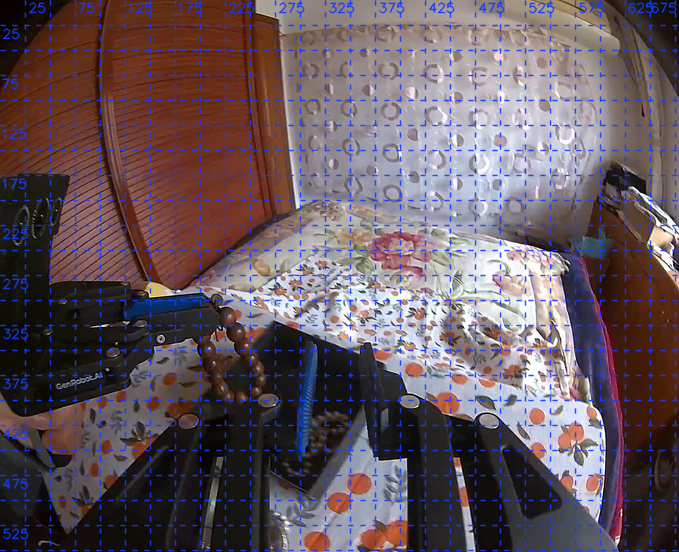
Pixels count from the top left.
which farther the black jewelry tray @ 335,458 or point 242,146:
point 242,146
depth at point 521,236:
1.551 m
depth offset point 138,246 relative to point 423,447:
0.632 m
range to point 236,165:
1.006 m
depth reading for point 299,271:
0.915 m
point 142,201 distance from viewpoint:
0.664 m
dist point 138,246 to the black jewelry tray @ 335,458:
0.899 m
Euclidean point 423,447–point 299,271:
0.877 m
